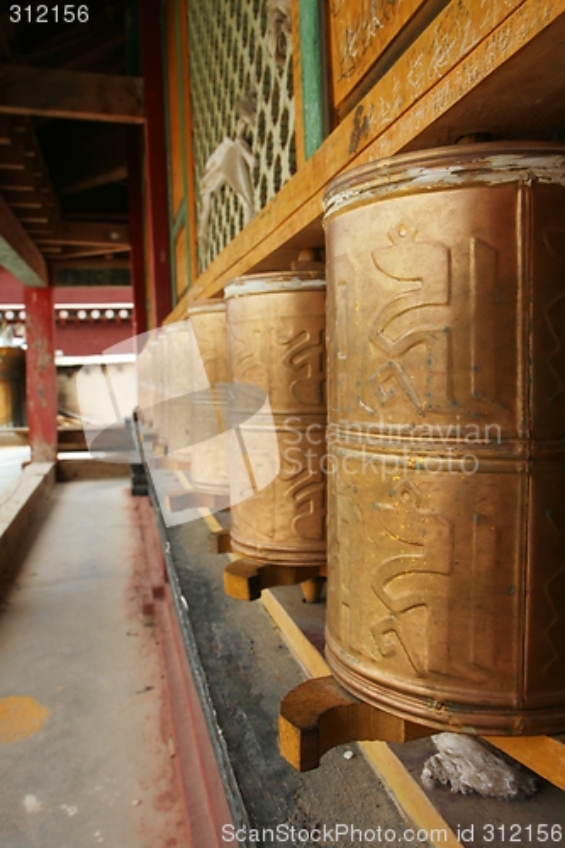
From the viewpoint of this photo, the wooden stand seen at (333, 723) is 1.6 metres away.
